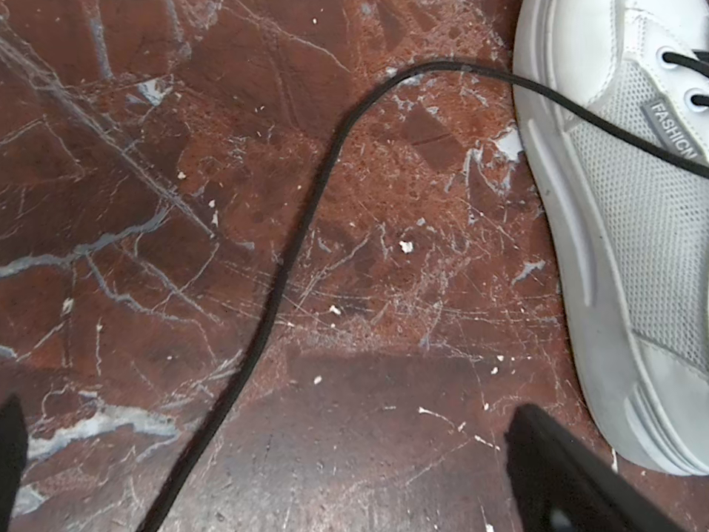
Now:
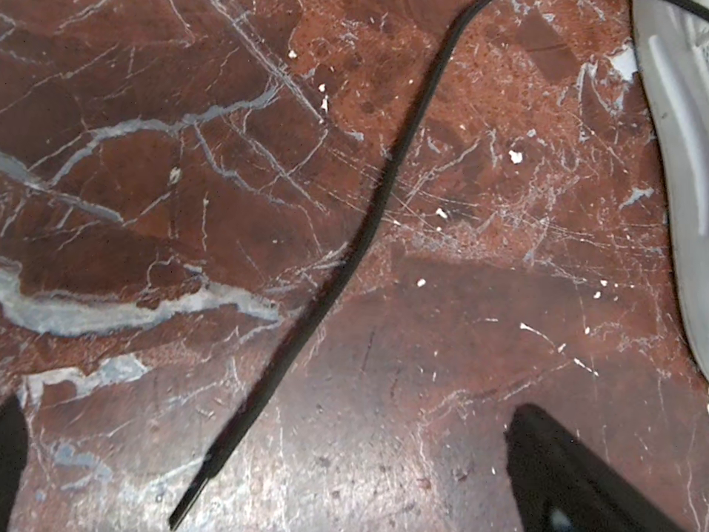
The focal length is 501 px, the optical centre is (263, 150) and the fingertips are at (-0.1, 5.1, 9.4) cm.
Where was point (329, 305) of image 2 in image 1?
[225, 413]
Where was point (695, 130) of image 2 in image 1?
[572, 208]
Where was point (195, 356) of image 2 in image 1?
[92, 480]
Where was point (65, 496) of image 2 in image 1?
out of view
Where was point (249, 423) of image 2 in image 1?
out of view
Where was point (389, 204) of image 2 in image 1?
[282, 307]
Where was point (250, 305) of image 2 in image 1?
[146, 423]
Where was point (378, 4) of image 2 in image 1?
[265, 118]
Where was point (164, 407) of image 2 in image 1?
out of view
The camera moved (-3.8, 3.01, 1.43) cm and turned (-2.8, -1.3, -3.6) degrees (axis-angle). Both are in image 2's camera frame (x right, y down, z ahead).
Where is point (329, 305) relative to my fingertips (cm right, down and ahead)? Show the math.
In image 1: (225, 413)
Lens distortion: small
Corrected for the turn = (225, 413) rotated by (2.8, 1.3, 3.6) degrees = (222, 380)
Parallax in x = 222 - 329 = -107 px
Pixels from centre = 222 - 263 = -41 px
Depth = (focal length * move right - pixels from centre * move ahead) / parallax = (501 * (-3.8) - (-41) * 1.43) / (-107) = (-1903.8 - (-58.63)) / (-107) = -1845.17 / (-107) = 17.2 cm
Right of the camera ≈ 2.3 cm
Down from the camera ≈ 5.0 cm
From the fingertips = (right, down, depth) - fingertips = (2.3, 5.0, 17.2) - (-0.1, 5.1, 9.4) = (2.4, -0.1, 7.8) cm
If I closed now, would that point be between the fingertips? no
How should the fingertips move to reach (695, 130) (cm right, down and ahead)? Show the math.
In image 1: (572, 208)
Lens distortion: small
Corrected for the turn = (572, 208) rotated by (2.8, 1.3, 3.6) degrees = (583, 204)
Parallax in x = 583 - 695 = -112 px
Pixels from centre = 583 - 263 = 320 px
Depth = (focal length * move right - pixels from centre * move ahead) / parallax = (501 * (-3.8) - 320 * 1.43) / (-112) = (-1903.8 - 457.6) / (-112) = -2361.4 / (-112) = 21.1 cm
Right of the camera = (x - centre x) * depth / focal length = (695 - 263) * 21.1 / 501 = 18.2 cm
Down from the camera = (y - centre y) * depth / focal length = (130 - 150) * 21.1 / 501 = -0.8 cm
From the fingertips = (right, down, depth) - fingertips = (18.2, -0.8, 21.1) - (-0.1, 5.1, 9.4) = (18.3, -5.9, 11.7) cm
If I closed now, would that point be between the fingertips? no
